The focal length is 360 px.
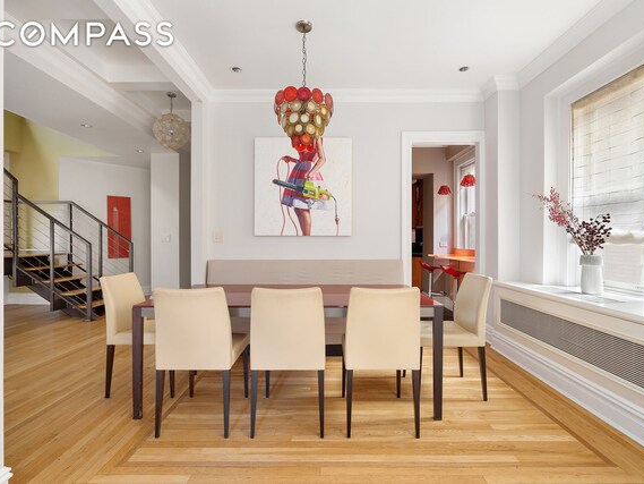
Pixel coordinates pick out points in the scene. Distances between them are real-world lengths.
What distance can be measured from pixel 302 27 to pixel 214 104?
1.64 metres

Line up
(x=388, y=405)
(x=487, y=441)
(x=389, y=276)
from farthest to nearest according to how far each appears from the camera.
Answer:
(x=389, y=276)
(x=388, y=405)
(x=487, y=441)

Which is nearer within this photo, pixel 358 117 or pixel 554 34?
pixel 554 34

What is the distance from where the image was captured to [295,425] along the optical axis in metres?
2.25

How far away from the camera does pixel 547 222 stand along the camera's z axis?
323 centimetres

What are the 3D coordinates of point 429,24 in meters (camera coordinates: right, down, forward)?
(0.82, -1.65, 2.73)

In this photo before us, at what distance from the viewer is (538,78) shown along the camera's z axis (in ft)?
10.9

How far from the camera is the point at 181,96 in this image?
458 centimetres

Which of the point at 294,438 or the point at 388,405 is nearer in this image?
the point at 294,438

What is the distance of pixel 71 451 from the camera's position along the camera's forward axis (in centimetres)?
200

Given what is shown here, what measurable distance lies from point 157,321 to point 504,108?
3.70m

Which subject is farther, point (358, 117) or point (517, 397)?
point (358, 117)

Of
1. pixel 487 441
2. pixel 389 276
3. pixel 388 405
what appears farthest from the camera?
pixel 389 276

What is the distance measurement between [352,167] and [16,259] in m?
4.64

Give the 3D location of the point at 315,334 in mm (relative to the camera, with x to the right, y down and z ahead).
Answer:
(-37, 541, 2115)

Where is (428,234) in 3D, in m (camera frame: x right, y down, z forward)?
(2.20, -0.16, 7.39)

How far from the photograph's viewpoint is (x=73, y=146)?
6696 mm

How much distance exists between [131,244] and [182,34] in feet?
13.4

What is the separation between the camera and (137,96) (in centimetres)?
454

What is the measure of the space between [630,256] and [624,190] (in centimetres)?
48

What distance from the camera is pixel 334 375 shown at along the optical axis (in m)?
3.08

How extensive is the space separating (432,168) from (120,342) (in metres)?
6.15

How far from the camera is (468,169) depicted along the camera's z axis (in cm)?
658
